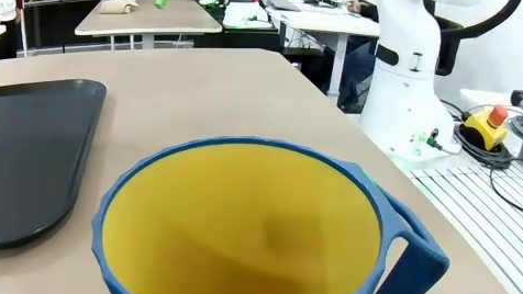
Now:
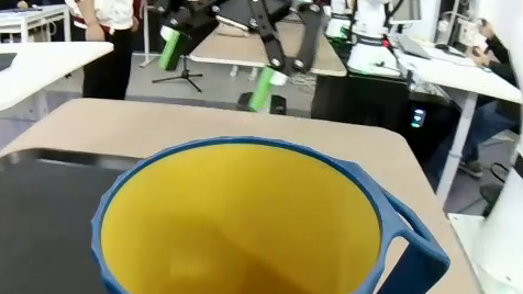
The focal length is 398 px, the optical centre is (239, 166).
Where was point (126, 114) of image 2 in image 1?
[39, 62]
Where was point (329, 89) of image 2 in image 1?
[207, 44]
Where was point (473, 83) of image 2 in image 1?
[343, 26]
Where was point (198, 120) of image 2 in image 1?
[102, 57]
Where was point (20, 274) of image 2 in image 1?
out of view
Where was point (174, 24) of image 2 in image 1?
out of view
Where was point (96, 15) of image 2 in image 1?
out of view
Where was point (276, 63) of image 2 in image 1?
out of view
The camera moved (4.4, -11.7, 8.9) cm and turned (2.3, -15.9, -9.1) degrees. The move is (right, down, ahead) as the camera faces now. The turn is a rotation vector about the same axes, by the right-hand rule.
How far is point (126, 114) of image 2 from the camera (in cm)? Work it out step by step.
Match in image 1: (39, 62)
Lens distortion: too large to triangulate
Depth ~ 63.5 cm
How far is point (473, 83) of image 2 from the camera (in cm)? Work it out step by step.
Match in image 1: (343, 26)
Lens distortion: too large to triangulate
Depth ~ 147.3 cm
